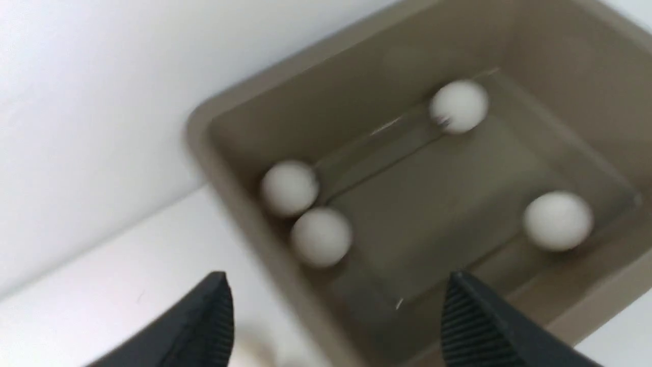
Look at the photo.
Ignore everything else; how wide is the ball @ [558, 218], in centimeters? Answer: I'd say 4.6 cm.
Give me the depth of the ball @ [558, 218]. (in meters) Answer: Approximately 0.308 m.
